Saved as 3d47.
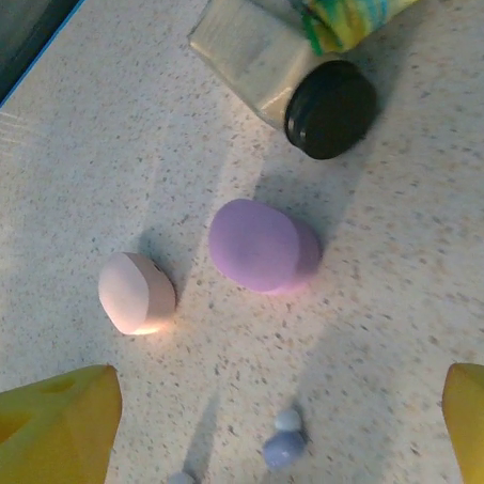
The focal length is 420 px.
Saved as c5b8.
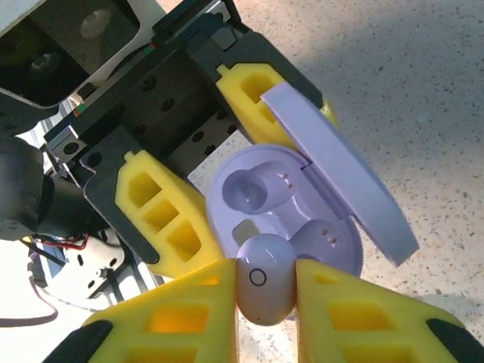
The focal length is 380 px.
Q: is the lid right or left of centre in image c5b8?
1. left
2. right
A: 2
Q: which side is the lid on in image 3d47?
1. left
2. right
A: 2
